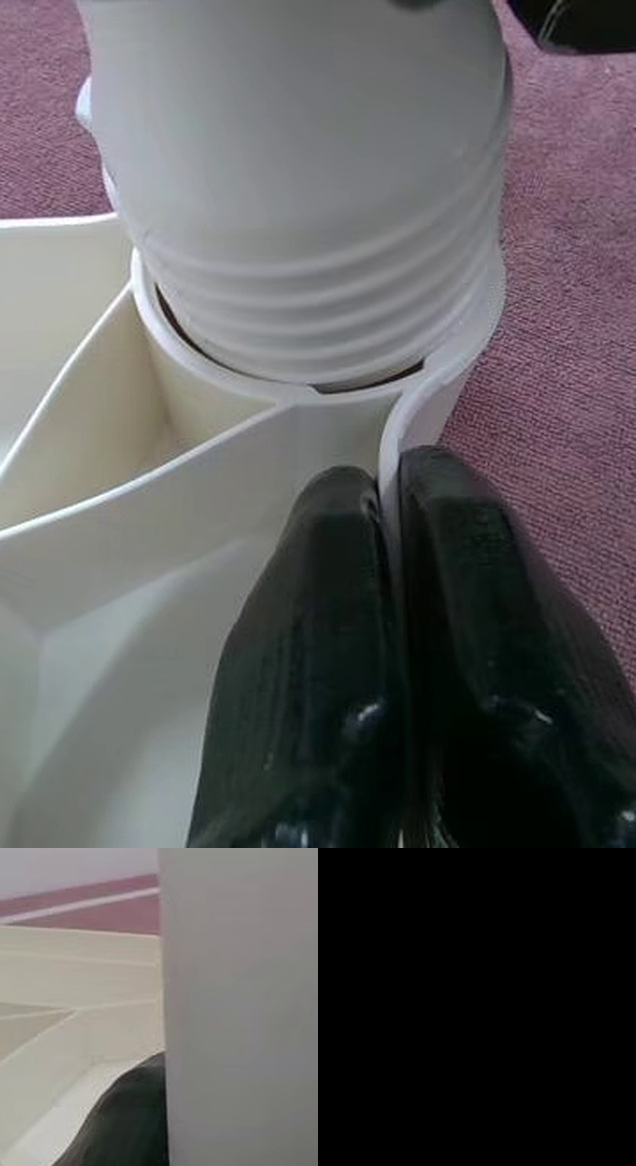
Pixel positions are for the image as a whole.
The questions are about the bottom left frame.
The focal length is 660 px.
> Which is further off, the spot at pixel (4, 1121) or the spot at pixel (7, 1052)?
the spot at pixel (7, 1052)
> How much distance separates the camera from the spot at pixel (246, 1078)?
about 5.8 centimetres
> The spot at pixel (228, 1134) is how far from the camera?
about 5.9 centimetres
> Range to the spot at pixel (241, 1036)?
about 5.8 centimetres
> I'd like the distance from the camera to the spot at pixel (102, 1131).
about 6.9 centimetres
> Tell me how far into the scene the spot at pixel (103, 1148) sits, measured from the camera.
about 6.7 centimetres
